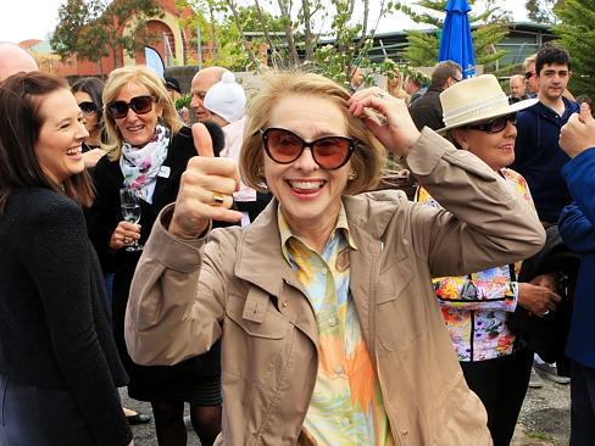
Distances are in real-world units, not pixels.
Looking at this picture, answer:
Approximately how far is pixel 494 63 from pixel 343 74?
28.1 m

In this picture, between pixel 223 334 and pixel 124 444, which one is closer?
pixel 223 334

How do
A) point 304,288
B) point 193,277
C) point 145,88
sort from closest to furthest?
point 193,277
point 304,288
point 145,88

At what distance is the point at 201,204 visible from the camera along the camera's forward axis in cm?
137

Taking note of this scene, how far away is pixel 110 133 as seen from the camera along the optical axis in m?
3.52

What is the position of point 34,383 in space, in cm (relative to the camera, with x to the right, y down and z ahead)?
(-87, 53, 224)

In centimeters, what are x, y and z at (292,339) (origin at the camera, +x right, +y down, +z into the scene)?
(-1, 29, 163)

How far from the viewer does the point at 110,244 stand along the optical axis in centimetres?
331

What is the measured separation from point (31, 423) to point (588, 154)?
7.15 feet

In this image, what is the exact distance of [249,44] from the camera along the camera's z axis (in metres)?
7.84

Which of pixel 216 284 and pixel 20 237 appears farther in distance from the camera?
pixel 20 237

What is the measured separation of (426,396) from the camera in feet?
5.51

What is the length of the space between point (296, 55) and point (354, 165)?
5.52 metres

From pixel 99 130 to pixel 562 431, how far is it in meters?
3.81

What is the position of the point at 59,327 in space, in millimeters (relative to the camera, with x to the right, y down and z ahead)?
(-770, 338, 2177)

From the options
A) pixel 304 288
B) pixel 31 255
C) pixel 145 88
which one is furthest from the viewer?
pixel 145 88

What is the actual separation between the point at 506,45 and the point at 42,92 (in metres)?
36.2

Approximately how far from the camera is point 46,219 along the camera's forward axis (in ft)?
7.12

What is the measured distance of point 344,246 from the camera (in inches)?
71.4

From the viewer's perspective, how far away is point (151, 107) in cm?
342

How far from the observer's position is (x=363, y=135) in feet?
6.08

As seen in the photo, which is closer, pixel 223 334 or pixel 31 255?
pixel 223 334

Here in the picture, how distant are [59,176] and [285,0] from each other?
4.93 meters
